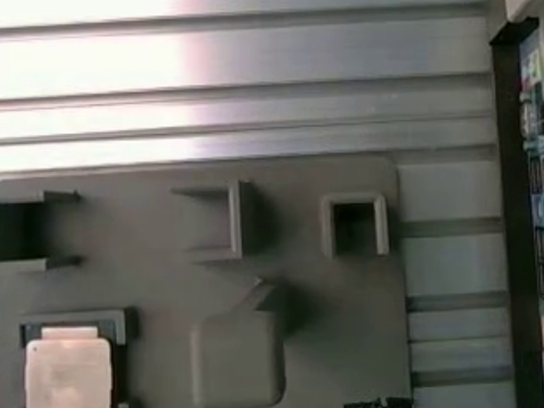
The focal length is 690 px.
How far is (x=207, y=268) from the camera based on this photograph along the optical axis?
0.372m

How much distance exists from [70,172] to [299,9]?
0.154 meters

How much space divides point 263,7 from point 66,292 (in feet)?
0.608

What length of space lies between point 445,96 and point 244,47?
4.47 inches

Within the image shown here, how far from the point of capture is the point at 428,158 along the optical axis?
1.208 ft

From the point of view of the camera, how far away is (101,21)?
0.385m

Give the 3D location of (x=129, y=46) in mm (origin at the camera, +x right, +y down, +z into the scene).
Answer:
(-78, -87, 384)

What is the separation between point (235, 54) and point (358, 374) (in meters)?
0.184

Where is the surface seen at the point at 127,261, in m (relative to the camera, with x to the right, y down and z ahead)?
(-0.075, 0.030, 0.376)

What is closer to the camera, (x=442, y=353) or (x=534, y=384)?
(x=534, y=384)

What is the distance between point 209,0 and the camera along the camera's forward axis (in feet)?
1.245

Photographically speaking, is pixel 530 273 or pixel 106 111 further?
pixel 106 111

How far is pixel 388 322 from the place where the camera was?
0.364 metres

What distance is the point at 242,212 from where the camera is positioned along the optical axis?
1.113 ft

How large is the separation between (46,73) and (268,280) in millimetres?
167

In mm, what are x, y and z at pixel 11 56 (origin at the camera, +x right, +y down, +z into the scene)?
(-143, -82, 390)

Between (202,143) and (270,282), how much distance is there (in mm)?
84

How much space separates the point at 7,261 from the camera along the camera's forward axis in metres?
0.361

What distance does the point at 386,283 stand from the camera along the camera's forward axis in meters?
0.364

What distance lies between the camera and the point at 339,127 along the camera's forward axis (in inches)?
14.67
